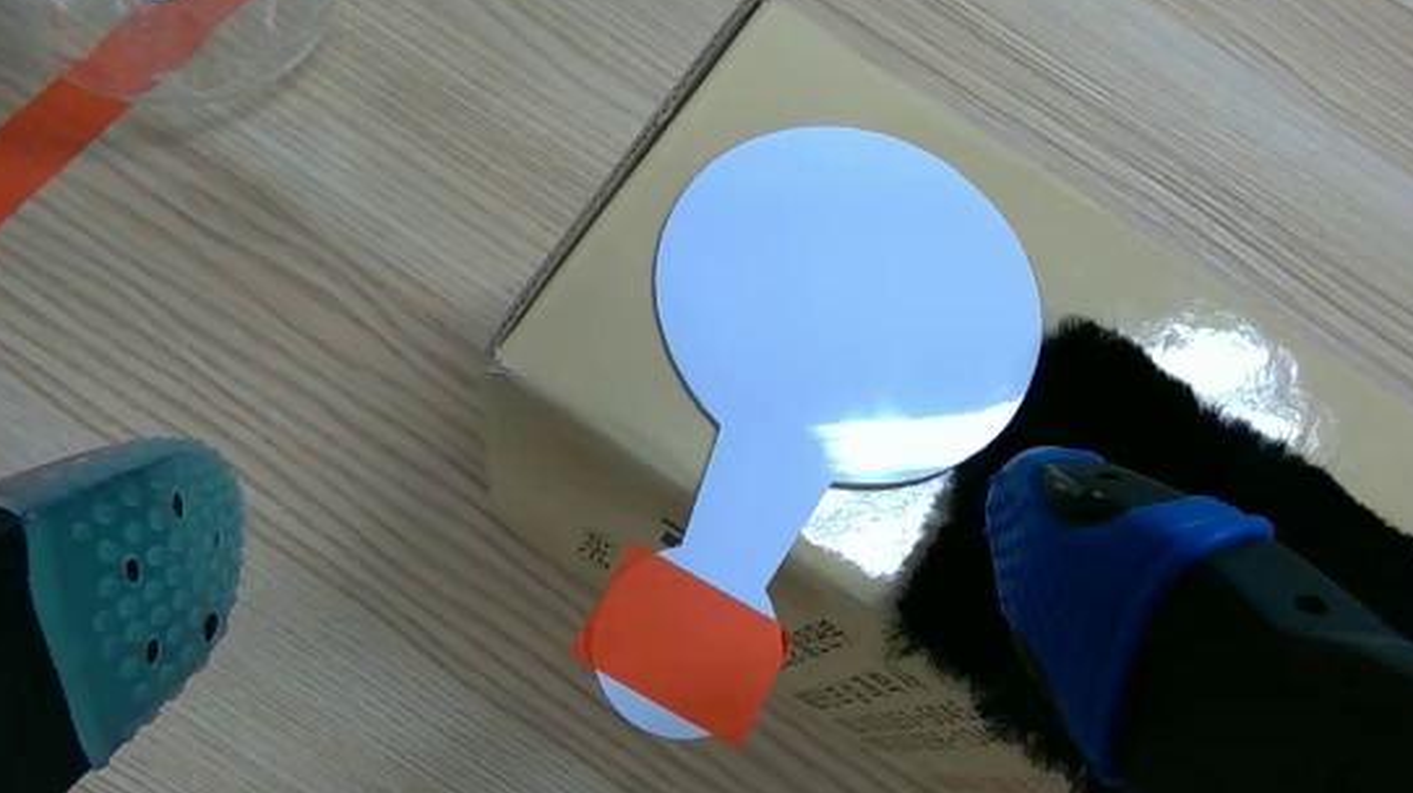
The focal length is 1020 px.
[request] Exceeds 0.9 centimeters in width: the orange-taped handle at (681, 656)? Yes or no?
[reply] Yes
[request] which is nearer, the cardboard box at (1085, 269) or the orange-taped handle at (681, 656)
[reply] orange-taped handle
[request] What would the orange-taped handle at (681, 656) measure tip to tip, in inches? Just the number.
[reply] 1.2
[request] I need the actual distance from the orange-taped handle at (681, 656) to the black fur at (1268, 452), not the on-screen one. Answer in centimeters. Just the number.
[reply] 11.1
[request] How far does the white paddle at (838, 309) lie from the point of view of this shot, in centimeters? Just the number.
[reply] 18.1
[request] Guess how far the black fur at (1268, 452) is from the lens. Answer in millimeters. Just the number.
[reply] 180
